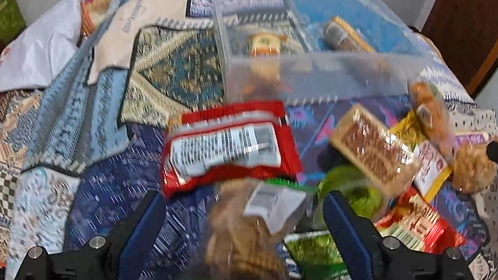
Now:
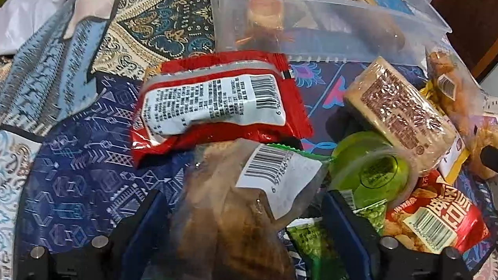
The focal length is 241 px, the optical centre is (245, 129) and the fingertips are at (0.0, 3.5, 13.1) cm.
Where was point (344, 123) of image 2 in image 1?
[332, 156]
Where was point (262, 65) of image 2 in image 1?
[263, 115]
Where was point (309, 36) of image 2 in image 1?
[304, 80]
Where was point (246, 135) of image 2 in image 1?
[251, 174]
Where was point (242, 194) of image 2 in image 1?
[248, 219]
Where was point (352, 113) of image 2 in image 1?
[335, 151]
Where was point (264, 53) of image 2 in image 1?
[264, 103]
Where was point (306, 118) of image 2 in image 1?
[299, 157]
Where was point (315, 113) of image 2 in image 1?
[308, 150]
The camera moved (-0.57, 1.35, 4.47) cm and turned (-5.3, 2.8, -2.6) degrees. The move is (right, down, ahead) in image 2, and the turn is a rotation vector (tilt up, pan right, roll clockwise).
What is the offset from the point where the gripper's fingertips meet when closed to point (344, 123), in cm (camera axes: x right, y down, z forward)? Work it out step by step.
In image 1: (332, 156)
Lens distortion: small
With the camera's turn undone = (332, 156) rotated by (5.3, -2.8, 2.6) degrees = (318, 137)
Shift in x = 318 - 344 = -26 px
Pixels from centre = 318 - 245 = 73 px
Depth = (focal length · move right - pixels from centre · move ahead) / shift = (241 · (-0.57) - 73 · 4.47) / (-26) = (-137.37 - 326.31) / (-26) = -463.68 / (-26) = 17.8 cm
Right of the camera ≈ 7.7 cm
Down from the camera ≈ -0.5 cm
From the fingertips = (right, down, depth) - fingertips = (7.7, -0.5, 17.8) - (0.0, 3.5, 13.1) = (7.7, -4.0, 4.7) cm
If I closed now, would that point be between the fingertips? no
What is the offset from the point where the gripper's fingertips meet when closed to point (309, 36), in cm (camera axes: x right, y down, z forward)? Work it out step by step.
In image 1: (304, 80)
Lens distortion: too large to triangulate
Depth ≈ 18.0 cm
Right of the camera ≈ 5.1 cm
Down from the camera ≈ -7.5 cm
From the fingertips = (right, down, depth) - fingertips = (5.1, -7.5, 18.0) - (0.0, 3.5, 13.1) = (5.1, -11.0, 4.9) cm
If I closed now, would that point be between the fingertips? no
